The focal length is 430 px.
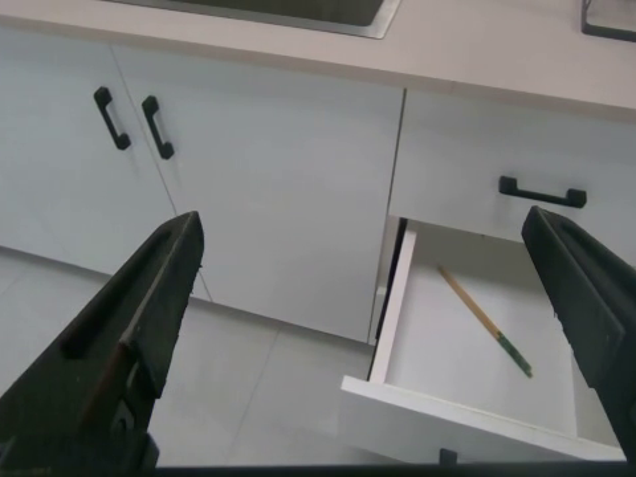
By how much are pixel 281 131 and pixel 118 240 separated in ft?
1.836

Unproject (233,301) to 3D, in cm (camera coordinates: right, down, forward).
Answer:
(-20.1, 14.9, 103.6)

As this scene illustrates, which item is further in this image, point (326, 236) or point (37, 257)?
point (37, 257)

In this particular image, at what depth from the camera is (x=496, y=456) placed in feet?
1.631

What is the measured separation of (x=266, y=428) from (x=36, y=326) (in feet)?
2.264

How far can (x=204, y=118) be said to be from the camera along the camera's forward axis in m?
0.626

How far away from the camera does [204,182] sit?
2.404 ft

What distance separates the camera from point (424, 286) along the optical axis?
2.595 ft

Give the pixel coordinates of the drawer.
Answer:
[395, 346]

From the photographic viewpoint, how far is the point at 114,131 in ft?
2.210

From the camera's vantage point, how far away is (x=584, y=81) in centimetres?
46.5

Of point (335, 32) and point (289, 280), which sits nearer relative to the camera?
point (335, 32)

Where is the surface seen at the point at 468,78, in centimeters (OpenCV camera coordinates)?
(16.1, -17.2, 46.3)

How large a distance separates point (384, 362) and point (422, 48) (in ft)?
1.268

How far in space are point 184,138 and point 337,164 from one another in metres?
0.240

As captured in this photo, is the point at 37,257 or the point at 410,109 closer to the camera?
the point at 410,109

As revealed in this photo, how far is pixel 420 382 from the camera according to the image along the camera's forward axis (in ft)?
2.215

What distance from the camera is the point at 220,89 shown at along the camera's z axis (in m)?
0.576
